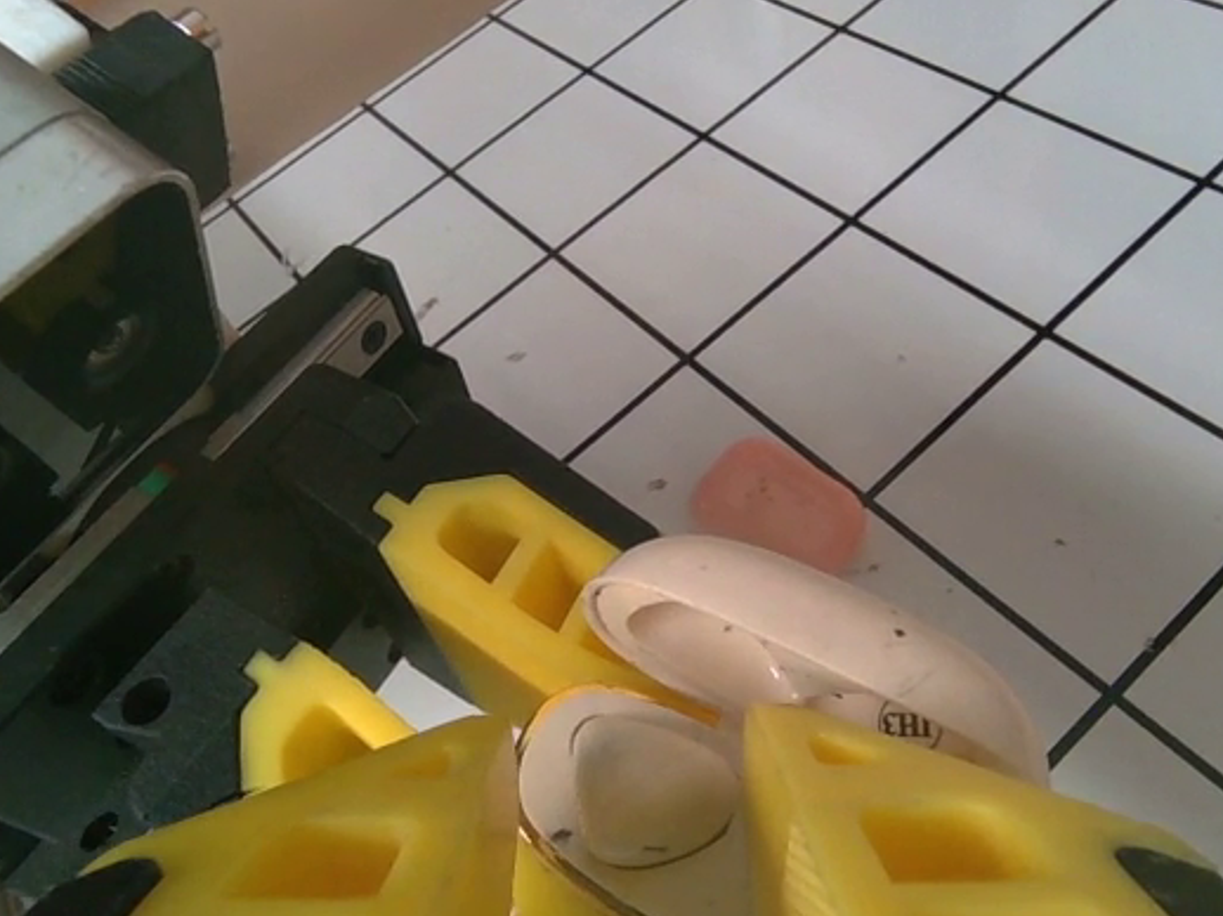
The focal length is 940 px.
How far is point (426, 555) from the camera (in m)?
0.12
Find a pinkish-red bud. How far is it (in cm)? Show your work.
Position in the image: (780, 504)
Edges: (703, 474), (867, 525)
Apparent size = sqrt((867 - 703)^2 + (525 - 474)^2) = 172 px
Actual size ≈ 6.1 cm
Depth = focal length * actual size / apparent size = 940 * 6.1 / 172 = 33.3 cm
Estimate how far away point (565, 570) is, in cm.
12.7
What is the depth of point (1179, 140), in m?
0.39
